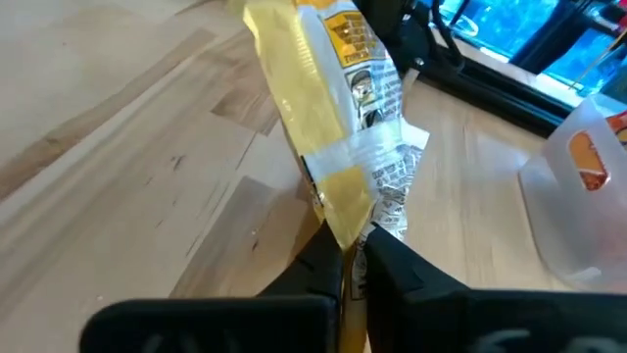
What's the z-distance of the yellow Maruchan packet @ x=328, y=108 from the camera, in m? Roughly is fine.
About 0.10 m
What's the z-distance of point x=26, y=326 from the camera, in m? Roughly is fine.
About 0.12 m
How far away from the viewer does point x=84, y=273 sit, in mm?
About 137 mm
